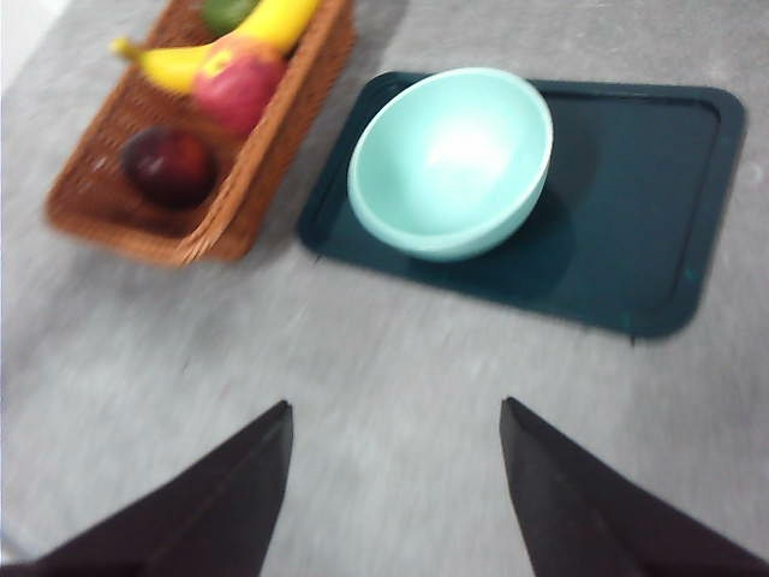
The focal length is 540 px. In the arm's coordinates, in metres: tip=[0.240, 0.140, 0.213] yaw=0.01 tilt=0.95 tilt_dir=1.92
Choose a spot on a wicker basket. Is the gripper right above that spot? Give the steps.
Wicker basket: pixel (248, 179)
Where the gripper would land: (549, 515)
Gap right in the image ≈ -0.164 m
Gap up in the image ≈ 0.213 m
Image right, in the arm's axes = (cos(yaw), sin(yaw)) = (cos(0.01), sin(0.01)) = (1.000, 0.010)
Image up, in the arm's axes = (-sin(yaw), cos(yaw)) = (-0.010, 1.000)
Move = gap right × image right + gap up × image up = -0.164 × (1.000, 0.010) + 0.213 × (-0.010, 1.000) = (-0.166, 0.211) m
Target = tip + move = (0.240, 0.140) + (-0.166, 0.211) = (0.074, 0.351) m
Length of the move = √((-0.166)² + 0.211²) = 0.268 m
Lined up (within 0.02 m)? 0.268 ≥ 0.02, so no
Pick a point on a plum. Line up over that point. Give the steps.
Plum: pixel (172, 167)
Where the gripper would land: (549, 515)
Gap right in the image ≈ -0.242 m
Gap up in the image ≈ 0.249 m
Image right, in the arm's axes = (cos(yaw), sin(yaw)) = (cos(0.01), sin(0.01)) = (1.000, 0.010)
Image up, in the arm's axes = (-sin(yaw), cos(yaw)) = (-0.010, 1.000)
Move = gap right × image right + gap up × image up = -0.242 × (1.000, 0.010) + 0.249 × (-0.010, 1.000) = (-0.244, 0.247) m
Target = tip + move = (0.240, 0.140) + (-0.244, 0.247) = (-0.004, 0.387) m
Length of the move = √((-0.244)² + 0.247²) = 0.347 m
Lined up to begin with (within 0.02 m)? 0.347 ≥ 0.02, so no
